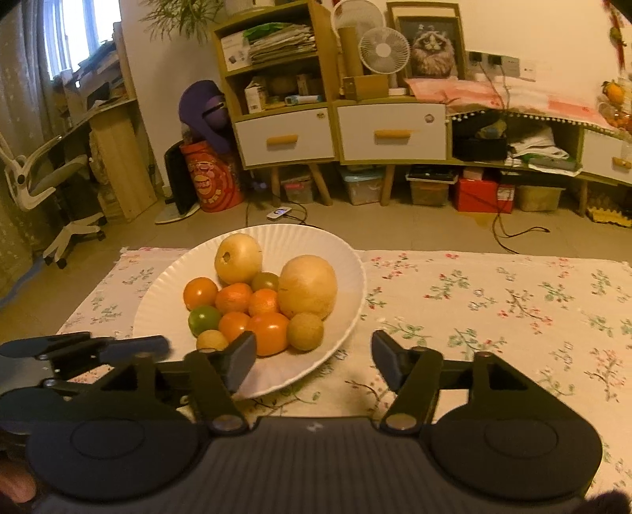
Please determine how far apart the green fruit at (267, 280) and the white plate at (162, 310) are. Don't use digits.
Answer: four inches
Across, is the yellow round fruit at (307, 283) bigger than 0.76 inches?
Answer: yep
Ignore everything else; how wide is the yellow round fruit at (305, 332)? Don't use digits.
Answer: one inch
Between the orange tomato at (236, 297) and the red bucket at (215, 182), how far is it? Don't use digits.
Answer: forty-five inches
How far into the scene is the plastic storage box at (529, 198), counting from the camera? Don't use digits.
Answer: thirty-four inches
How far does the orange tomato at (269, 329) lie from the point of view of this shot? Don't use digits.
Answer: eight inches
